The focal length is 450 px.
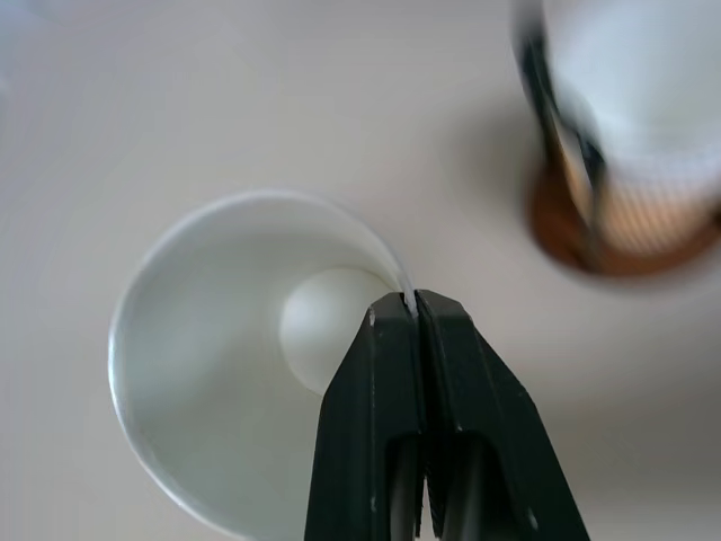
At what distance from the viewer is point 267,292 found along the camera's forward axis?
5.71 inches

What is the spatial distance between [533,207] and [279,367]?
0.556ft

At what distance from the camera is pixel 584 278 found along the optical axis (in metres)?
0.230

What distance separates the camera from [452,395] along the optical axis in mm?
62

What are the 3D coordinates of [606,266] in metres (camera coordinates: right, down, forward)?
(0.125, -0.003, 0.224)

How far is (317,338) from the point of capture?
0.501 feet

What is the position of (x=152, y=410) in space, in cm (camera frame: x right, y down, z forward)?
(-4.6, 3.1, 9.8)

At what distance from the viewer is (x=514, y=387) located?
0.065 m

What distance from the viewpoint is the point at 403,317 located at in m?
0.077

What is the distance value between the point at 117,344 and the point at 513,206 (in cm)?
21.7

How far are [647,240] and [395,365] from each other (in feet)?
0.588

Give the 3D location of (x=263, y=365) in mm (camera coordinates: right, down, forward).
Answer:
(-32, 31, 146)

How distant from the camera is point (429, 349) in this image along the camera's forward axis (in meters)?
0.072

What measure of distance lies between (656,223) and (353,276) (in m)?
0.129

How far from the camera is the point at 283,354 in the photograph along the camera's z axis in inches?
6.09

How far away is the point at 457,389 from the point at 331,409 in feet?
0.060

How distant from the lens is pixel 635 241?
196 mm
